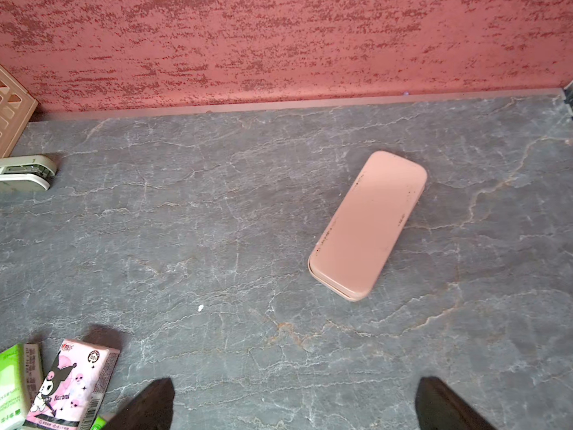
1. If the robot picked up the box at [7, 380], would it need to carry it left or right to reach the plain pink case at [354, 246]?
right
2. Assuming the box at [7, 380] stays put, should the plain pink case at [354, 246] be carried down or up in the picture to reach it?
down
